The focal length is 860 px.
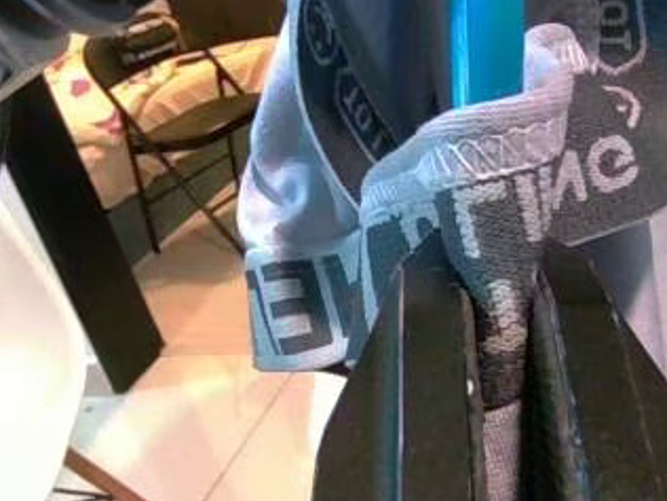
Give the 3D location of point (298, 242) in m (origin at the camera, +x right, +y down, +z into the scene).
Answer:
(-0.006, -0.002, 0.166)

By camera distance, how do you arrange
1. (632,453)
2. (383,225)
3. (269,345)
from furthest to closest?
1. (269,345)
2. (383,225)
3. (632,453)

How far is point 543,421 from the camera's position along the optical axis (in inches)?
3.00

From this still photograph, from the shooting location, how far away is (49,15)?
0.882 feet

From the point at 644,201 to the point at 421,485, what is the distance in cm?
6.3

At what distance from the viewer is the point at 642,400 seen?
74 mm

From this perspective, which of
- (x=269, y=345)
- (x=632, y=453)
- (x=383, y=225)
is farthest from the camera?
(x=269, y=345)

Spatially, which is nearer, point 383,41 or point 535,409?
point 535,409

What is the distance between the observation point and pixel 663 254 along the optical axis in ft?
0.438

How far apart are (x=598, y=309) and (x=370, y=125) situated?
0.208 ft

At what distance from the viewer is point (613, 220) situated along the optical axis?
0.358ft

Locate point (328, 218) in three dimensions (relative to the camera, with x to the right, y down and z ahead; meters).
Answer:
(-0.001, -0.006, 0.161)

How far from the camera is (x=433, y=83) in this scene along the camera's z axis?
0.428 feet

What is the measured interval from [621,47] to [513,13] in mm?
41

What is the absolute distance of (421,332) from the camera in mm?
78

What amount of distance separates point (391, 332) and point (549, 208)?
0.070 ft

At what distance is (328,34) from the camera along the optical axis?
129 mm

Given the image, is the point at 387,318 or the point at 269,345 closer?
the point at 387,318

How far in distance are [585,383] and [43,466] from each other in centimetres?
110.6

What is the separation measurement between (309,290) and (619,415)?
100mm

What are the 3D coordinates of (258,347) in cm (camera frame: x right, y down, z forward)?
(-1.5, 1.9, 17.7)

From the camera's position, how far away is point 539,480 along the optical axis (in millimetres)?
76
